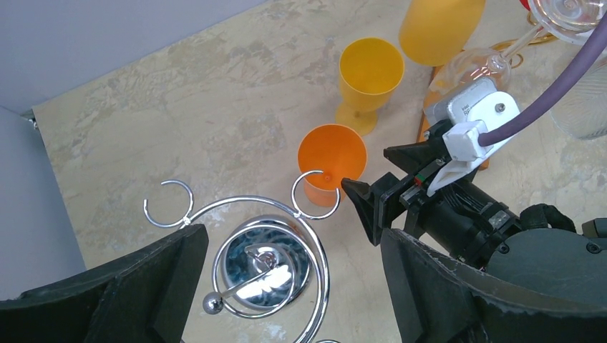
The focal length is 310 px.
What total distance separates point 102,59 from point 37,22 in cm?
10.5

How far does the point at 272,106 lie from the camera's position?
0.559 m

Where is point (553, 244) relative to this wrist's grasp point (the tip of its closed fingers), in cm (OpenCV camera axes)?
(13.0, 1.0, 0.3)

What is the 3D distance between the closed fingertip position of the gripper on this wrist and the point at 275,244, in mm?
347

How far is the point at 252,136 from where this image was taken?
1.791ft

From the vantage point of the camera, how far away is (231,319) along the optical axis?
0.474 meters

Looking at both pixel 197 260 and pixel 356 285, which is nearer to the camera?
pixel 197 260

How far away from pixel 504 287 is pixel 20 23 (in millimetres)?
642

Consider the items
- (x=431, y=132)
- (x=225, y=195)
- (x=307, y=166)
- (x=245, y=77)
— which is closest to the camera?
(x=431, y=132)

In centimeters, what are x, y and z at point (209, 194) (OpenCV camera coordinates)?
(-16.8, 3.5, 52.2)

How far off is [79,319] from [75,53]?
0.619m

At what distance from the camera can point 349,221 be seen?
507 mm

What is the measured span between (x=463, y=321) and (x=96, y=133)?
64.7cm

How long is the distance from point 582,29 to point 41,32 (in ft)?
2.159

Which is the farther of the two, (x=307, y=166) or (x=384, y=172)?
(x=384, y=172)

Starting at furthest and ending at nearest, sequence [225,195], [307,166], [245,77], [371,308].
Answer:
[245,77] > [225,195] > [371,308] > [307,166]

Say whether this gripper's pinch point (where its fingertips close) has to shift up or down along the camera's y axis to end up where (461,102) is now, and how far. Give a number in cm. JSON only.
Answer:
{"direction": "up", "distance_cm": 6.7}

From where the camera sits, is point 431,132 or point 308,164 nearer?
point 431,132

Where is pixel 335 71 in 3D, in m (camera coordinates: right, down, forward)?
(0.051, -0.192, 0.574)

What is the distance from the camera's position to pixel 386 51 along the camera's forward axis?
0.407 m

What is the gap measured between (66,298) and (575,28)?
0.980ft

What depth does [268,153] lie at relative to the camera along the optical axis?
0.538m

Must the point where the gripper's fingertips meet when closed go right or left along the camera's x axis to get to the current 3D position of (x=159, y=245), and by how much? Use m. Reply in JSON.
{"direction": "left", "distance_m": 0.041}

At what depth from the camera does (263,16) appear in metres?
0.606

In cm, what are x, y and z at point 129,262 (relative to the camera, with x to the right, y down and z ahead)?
(-5.1, 2.5, 8.7)

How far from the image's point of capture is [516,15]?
598mm

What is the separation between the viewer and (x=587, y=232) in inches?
8.19
